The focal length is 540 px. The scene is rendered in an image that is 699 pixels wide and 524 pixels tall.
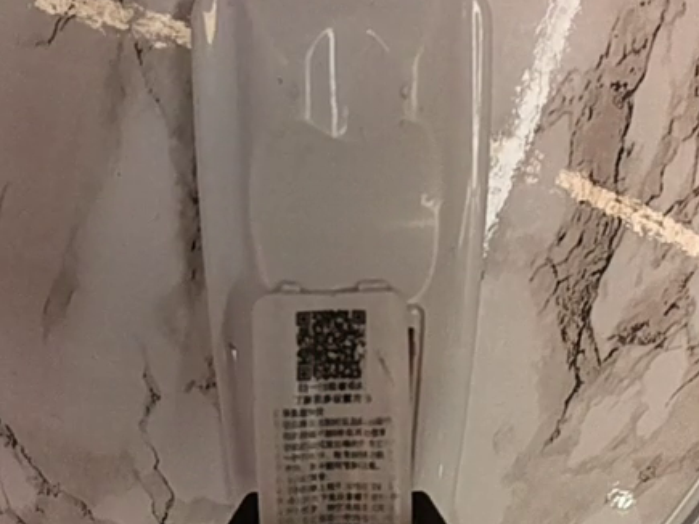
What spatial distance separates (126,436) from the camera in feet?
0.389

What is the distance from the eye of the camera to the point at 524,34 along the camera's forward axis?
9.4cm

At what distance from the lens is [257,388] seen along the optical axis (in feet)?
0.265

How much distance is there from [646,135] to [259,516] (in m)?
0.106

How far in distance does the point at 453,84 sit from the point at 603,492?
12.5 cm

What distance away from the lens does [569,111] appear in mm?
100

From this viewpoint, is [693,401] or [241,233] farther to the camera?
[693,401]

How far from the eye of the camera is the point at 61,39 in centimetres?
8.8

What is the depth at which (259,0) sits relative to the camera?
7.3 cm

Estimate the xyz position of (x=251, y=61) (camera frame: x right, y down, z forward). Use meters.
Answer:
(-0.014, -0.029, 0.075)

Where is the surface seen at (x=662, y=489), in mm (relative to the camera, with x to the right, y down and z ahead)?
(98, 72, 140)

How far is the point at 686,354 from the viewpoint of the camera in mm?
123

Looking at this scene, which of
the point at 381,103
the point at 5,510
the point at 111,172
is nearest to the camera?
the point at 381,103

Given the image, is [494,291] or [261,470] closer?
[261,470]

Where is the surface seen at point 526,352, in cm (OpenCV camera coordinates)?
(4.0, 2.1, 11.8)

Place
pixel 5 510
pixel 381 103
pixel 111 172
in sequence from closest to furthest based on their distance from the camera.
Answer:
pixel 381 103 → pixel 111 172 → pixel 5 510

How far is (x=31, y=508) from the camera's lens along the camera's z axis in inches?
4.97

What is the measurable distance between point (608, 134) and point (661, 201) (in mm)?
22

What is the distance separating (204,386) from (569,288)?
0.272 ft

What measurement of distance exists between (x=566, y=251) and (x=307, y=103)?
66mm

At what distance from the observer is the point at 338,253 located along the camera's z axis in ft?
0.275

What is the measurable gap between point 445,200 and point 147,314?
2.59 inches

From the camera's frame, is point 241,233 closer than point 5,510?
Yes
